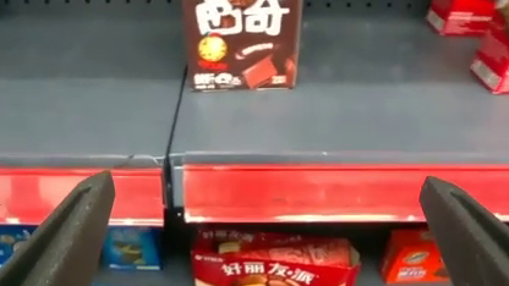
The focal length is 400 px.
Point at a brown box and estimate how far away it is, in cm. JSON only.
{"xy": [241, 10], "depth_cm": 32.5}
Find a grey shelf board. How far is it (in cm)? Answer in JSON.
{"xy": [45, 92], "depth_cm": 35.8}
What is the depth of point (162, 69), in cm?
39.7
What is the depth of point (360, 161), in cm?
28.9
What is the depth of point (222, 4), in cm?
32.0
